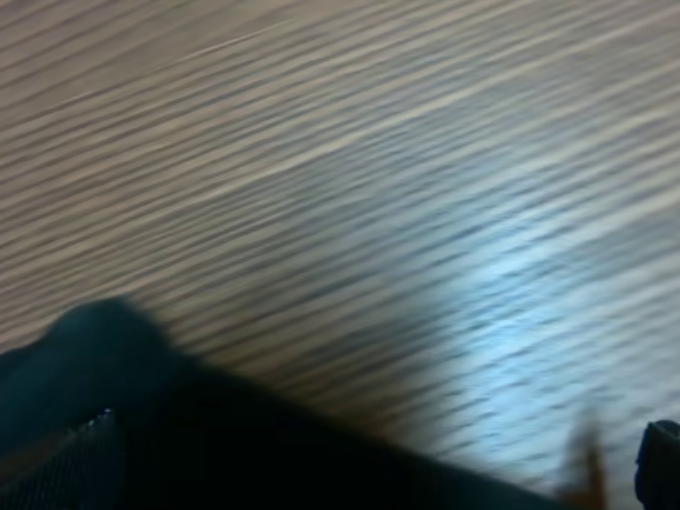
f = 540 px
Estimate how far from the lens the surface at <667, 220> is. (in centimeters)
Approximately 12.0cm.
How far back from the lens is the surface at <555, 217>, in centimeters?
Its depth is about 12.3cm.
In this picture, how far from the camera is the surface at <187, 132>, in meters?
The depth is 0.137m.
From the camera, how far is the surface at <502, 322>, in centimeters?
Estimated at 11.9cm.
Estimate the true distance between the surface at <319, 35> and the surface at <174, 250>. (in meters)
That's roughly 0.065m.
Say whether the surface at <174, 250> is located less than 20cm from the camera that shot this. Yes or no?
yes
